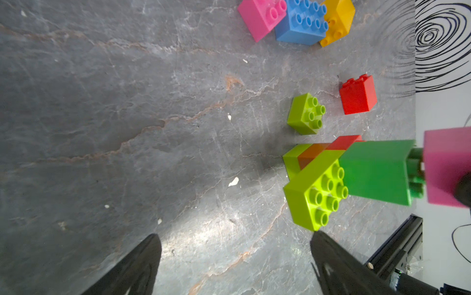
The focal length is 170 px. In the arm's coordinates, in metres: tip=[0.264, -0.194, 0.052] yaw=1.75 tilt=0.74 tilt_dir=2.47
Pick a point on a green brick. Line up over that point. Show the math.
Green brick: pixel (306, 112)
Where the gripper would land: (202, 215)
Offset right in the picture: about 0.107 m
Offset up in the picture: about 0.084 m
Picture right, in the arm's axes = (cos(yaw), sin(yaw)) = (cos(1.75), sin(1.75)) = (-0.178, 0.984)
Picture up, in the arm's axes = (-sin(yaw), cos(yaw)) = (-0.984, -0.178)
Move = offset right * picture right + offset up * picture up = 0.107 * (-0.178, 0.984) + 0.084 * (-0.984, -0.178) = (-0.102, 0.090) m
Target = tip + move = (0.264, -0.194) + (-0.102, 0.090) = (0.162, -0.104) m
Distance to move = sqrt((-0.102)^2 + 0.090^2) = 0.136 m
Lined up before moving (within 0.02 m)? 0.136 >= 0.02, so no
